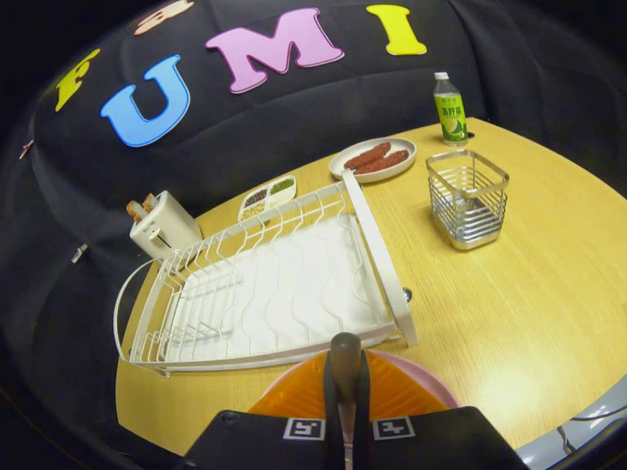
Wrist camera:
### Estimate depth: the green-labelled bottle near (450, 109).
391 mm

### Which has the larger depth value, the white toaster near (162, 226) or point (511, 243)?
The white toaster near (162, 226)

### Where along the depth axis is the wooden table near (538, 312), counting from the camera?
147 mm

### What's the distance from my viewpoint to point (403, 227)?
325 mm

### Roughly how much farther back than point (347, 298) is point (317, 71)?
293 mm

